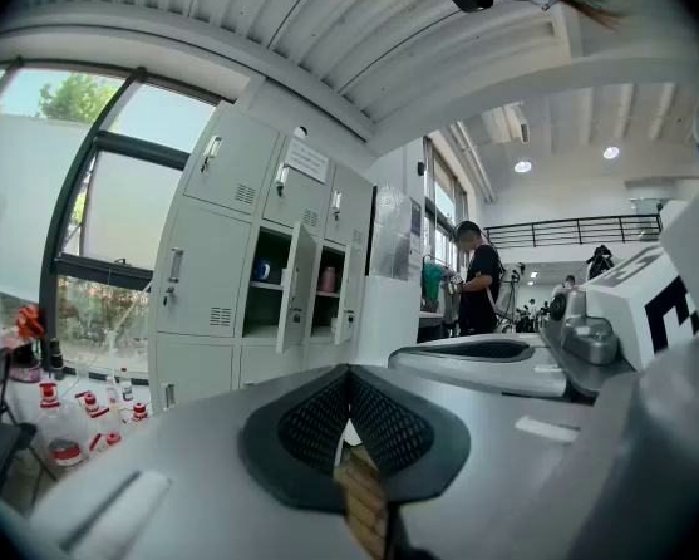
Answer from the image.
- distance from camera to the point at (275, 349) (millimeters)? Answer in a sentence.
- The depth of the point at (275, 349) is 716 millimeters.
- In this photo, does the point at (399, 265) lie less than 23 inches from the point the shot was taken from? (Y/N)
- N.
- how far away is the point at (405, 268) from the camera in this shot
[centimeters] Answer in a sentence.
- Along the camera's viewing axis, the point at (405, 268) is 139 centimeters out.
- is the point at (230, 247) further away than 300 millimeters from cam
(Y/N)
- Y.
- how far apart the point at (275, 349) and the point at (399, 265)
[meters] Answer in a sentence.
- Measured point to point, the point at (275, 349) and the point at (399, 265) are 0.98 meters apart.
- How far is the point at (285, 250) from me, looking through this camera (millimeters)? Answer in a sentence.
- The point at (285, 250) is at a depth of 1034 millimeters.
